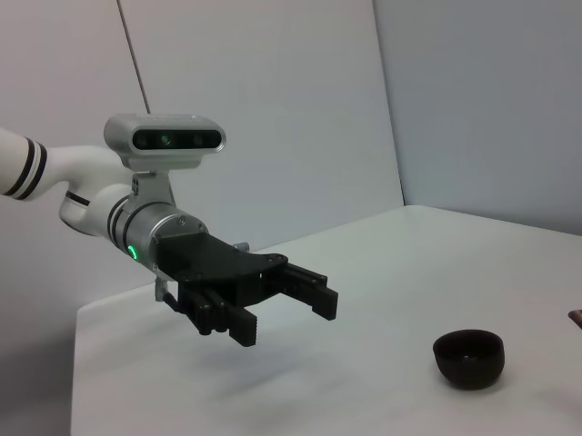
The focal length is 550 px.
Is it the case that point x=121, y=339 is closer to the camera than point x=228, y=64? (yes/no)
Yes

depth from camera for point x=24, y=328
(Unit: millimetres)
789 millimetres

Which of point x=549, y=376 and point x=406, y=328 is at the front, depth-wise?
Point x=549, y=376

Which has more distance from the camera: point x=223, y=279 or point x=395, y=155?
Point x=395, y=155

